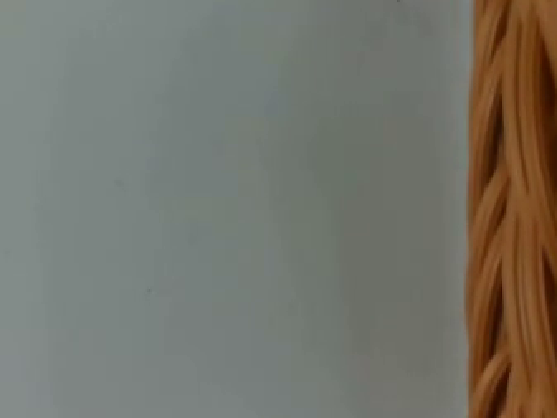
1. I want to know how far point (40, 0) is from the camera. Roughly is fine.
29 centimeters.
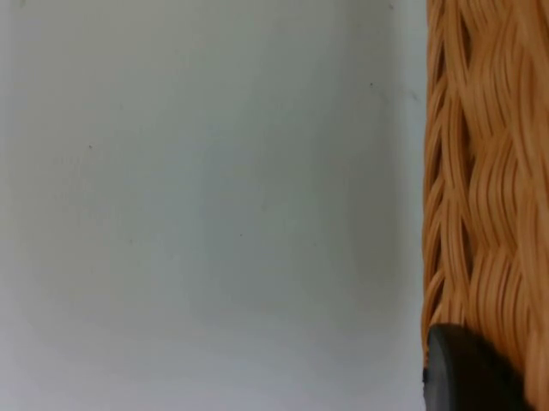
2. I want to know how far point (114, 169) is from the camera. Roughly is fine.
27 centimeters.
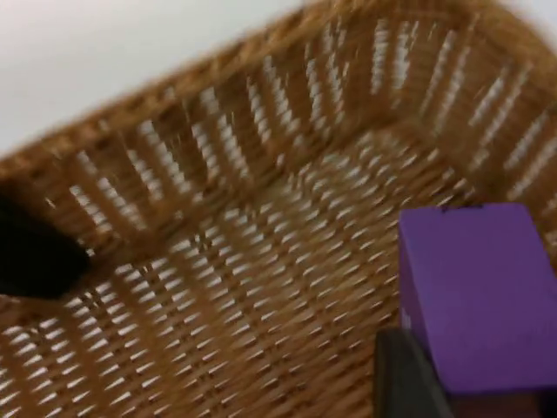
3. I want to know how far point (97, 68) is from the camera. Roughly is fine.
46 centimeters.
